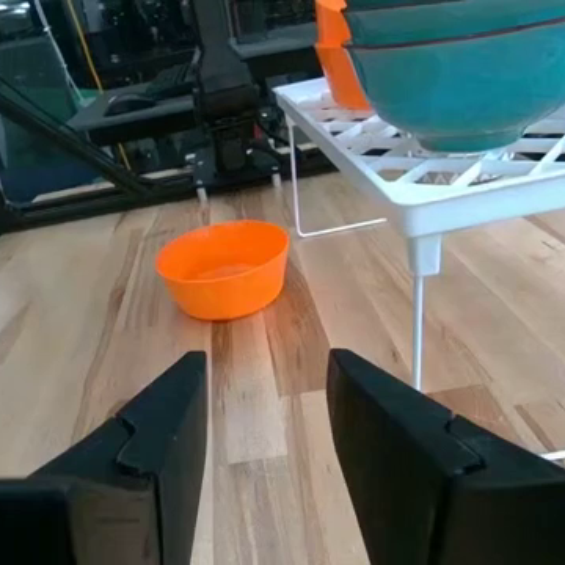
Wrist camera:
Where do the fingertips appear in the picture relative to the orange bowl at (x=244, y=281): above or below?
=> below
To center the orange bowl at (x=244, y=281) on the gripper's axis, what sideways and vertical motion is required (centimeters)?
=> 0.5 right, 8.5 down
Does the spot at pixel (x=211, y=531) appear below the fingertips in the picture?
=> yes
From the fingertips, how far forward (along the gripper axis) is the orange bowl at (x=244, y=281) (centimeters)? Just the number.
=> 28.5
